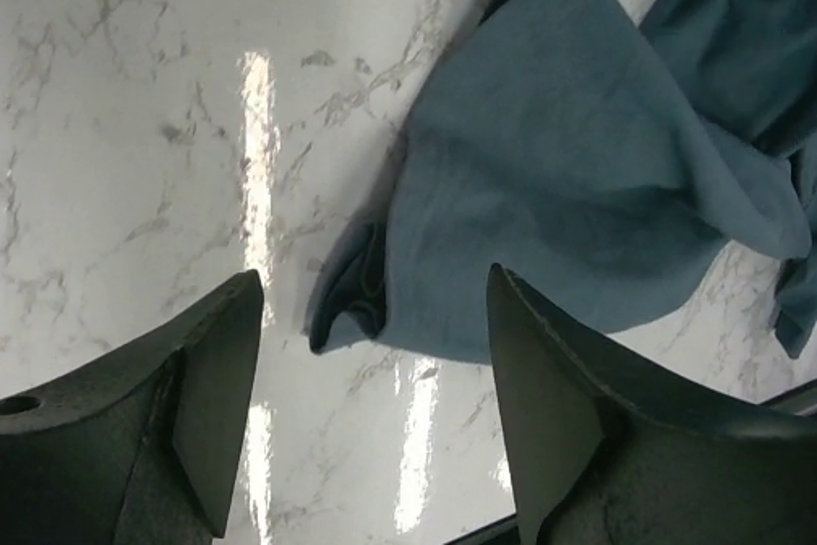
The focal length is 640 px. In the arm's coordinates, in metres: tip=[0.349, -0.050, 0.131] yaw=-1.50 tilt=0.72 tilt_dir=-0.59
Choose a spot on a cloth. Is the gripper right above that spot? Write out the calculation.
Cloth: pixel (592, 151)
Going straight down, the gripper lands at: (228, 163)
Gap right in the picture ≈ 0.179 m
Gap up in the picture ≈ -0.015 m
Picture right, in the arm's axes = (cos(yaw), sin(yaw)) = (cos(-1.50), sin(-1.50)) = (0.071, -0.997)
Picture up, in the arm's axes = (-sin(yaw), cos(yaw)) = (0.997, 0.071)
Move = gap right × picture right + gap up × picture up = 0.179 × (0.071, -0.997) + (-0.015) × (0.997, 0.071) = (-0.002, -0.180) m
New position = tip + move = (0.349, -0.050) + (-0.002, -0.180) = (0.347, -0.230) m
Length of the move = √((-0.002)² + (-0.180)²) = 0.180 m
Lined up (within 0.02 m)? 0.180 ≥ 0.02, so no
